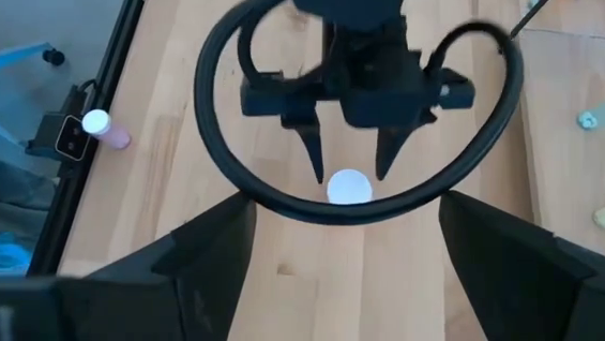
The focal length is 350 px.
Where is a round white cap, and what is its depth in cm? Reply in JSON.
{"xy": [350, 190], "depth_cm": 35.2}
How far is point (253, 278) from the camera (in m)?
0.377
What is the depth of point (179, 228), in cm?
7.5
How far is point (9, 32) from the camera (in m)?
1.383
